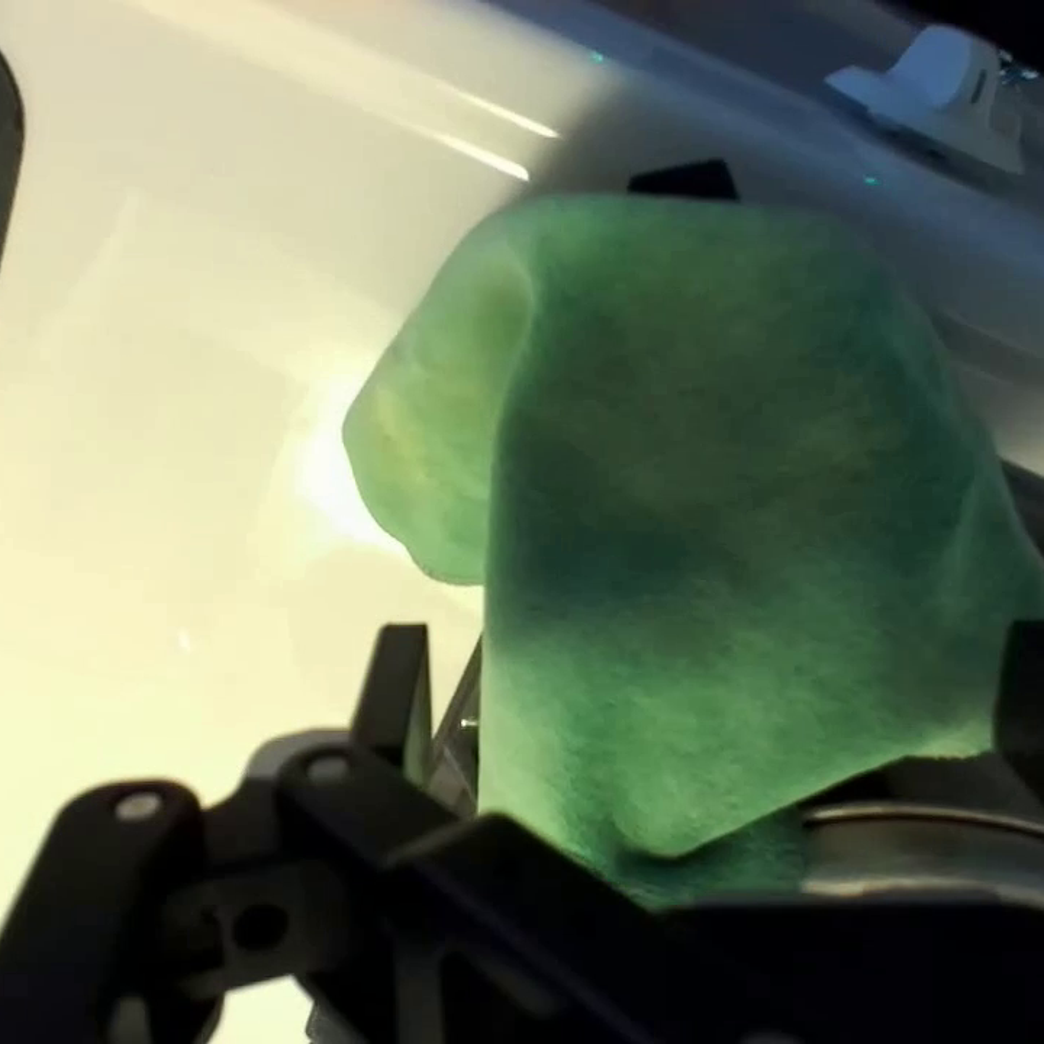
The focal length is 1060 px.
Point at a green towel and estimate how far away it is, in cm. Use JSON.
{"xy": [666, 432], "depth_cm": 15.9}
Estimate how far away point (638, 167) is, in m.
0.23
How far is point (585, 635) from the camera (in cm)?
16.1
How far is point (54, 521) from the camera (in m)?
0.27
